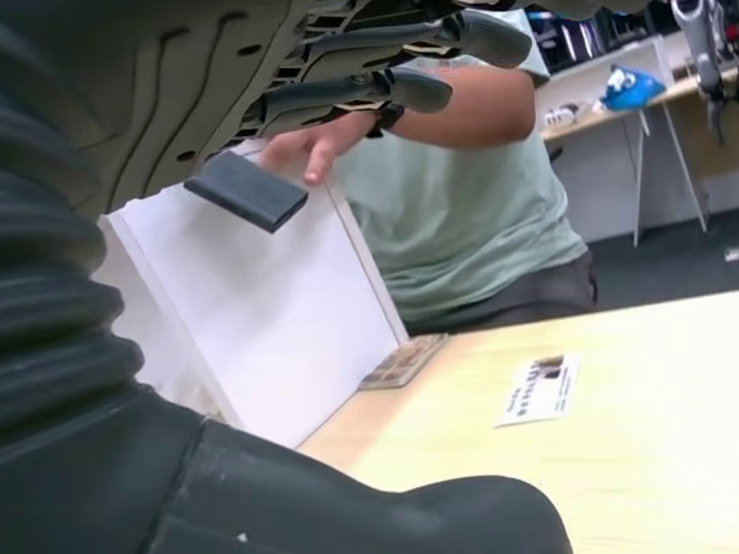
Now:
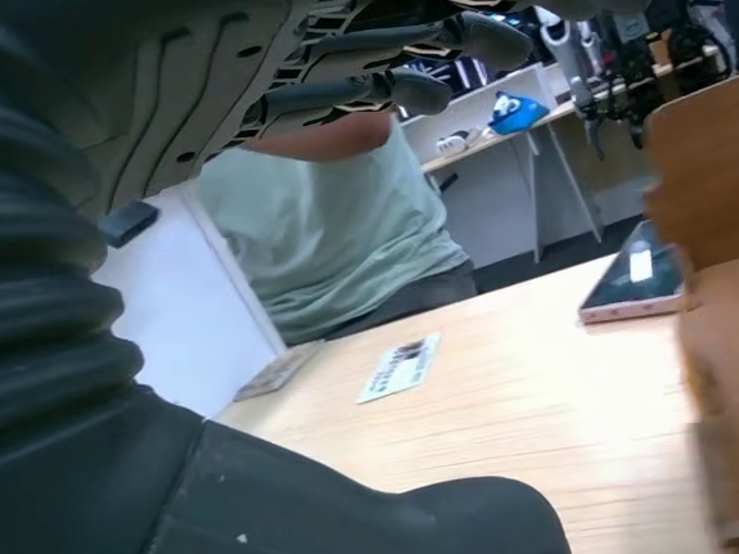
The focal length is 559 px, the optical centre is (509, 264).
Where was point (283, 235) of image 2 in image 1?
[403, 211]
